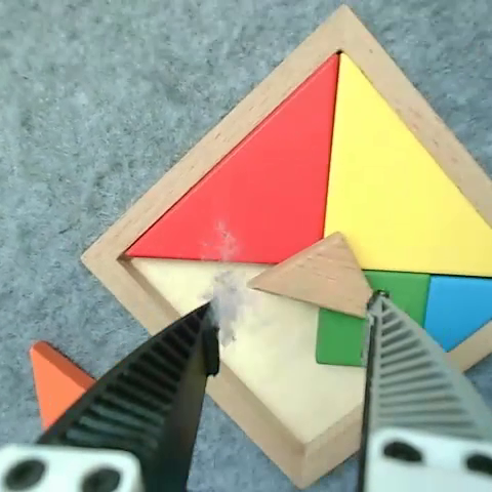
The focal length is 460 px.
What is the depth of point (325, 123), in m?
0.148
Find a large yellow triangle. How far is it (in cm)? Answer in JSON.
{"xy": [401, 194], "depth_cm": 15.0}
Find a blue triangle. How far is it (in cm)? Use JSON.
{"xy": [470, 309], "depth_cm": 15.5}
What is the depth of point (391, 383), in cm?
9.2
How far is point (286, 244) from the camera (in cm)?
15.5
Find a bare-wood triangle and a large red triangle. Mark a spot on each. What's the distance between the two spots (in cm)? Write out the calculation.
Bare-wood triangle: at (324, 278), depth ≈ 15.5 cm
Large red triangle: at (255, 186), depth ≈ 15.3 cm
Offset across the image ≈ 3.8 cm
Depth offset = 15.5 - 15.3 = 0.2 cm
Distance = √(offset across the image² + depth offset²) = √(3.8² + 0.2²) = 3.8 cm
